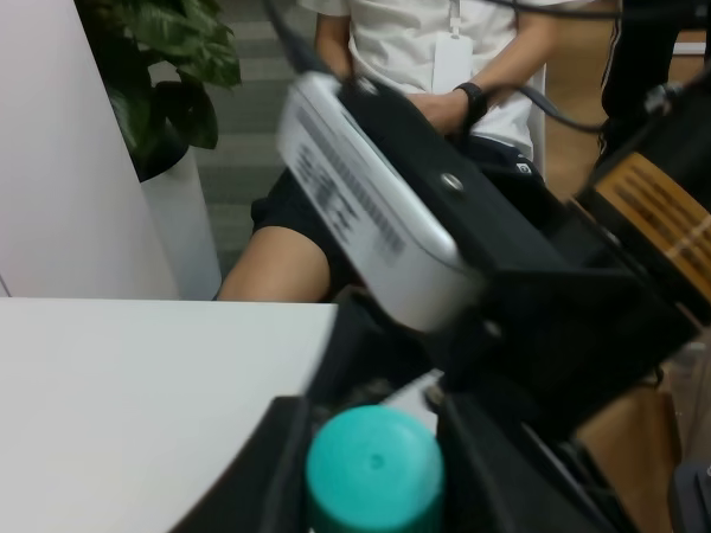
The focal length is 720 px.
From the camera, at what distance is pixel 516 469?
0.094 m

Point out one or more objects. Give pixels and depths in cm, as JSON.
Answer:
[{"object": "bench", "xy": [114, 398], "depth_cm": 60.2}]

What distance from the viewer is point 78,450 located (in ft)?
1.836

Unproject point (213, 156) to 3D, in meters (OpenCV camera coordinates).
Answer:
(-0.481, -0.373, 2.451)

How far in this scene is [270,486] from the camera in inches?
3.57

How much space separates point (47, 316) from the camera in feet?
2.311

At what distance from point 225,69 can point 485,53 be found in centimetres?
49.6

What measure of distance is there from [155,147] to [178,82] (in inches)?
5.60

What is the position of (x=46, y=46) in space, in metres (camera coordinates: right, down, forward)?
(-0.375, -0.267, 0.885)

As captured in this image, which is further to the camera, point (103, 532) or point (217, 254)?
point (217, 254)

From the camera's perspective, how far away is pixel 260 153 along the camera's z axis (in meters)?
2.439

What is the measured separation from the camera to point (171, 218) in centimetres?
158.3

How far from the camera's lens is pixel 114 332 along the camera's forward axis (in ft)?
2.213

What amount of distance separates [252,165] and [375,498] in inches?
91.77

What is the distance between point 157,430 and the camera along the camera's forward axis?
1.863ft

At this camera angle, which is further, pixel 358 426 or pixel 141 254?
pixel 141 254

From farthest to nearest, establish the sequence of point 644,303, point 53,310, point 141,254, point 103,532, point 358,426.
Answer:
point 141,254
point 53,310
point 103,532
point 644,303
point 358,426

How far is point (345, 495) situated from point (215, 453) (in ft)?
1.529
